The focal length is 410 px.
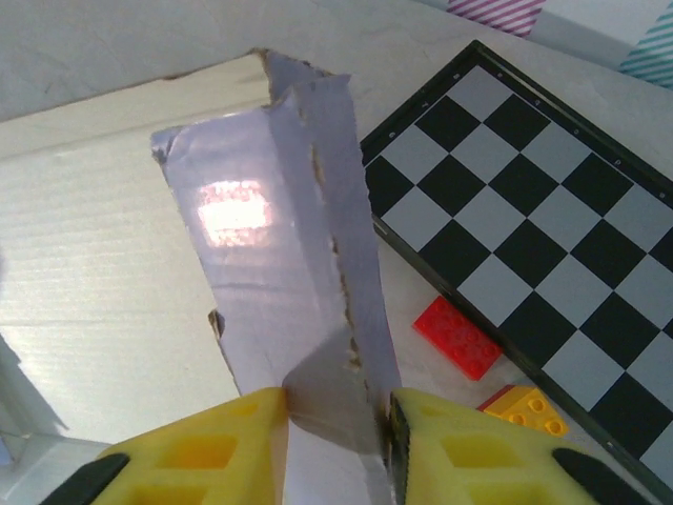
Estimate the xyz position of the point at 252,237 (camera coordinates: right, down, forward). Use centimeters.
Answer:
(-1.4, -0.3, 7.6)

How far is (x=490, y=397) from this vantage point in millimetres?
323

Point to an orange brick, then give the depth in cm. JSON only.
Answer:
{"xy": [521, 402], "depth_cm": 26.8}

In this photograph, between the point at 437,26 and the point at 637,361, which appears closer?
the point at 637,361

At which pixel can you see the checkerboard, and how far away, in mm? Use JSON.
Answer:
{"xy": [526, 201], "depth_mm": 321}

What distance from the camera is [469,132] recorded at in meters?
0.340

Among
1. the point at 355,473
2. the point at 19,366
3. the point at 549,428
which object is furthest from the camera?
the point at 549,428

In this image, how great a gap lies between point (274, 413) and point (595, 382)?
28.7 cm

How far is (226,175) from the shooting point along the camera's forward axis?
0.239 ft

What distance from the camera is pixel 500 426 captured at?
0.234 ft

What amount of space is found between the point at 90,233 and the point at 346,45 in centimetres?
36.8

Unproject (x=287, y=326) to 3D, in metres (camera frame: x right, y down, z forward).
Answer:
(-0.009, 0.014, 0.082)

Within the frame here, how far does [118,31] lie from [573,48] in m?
0.476

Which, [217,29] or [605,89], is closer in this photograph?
[605,89]

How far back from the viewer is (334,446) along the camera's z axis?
9.2 centimetres

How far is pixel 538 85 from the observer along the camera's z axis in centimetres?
34.5

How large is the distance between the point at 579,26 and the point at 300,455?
445mm

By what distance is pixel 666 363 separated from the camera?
0.927 feet

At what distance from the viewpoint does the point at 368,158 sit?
34.2cm
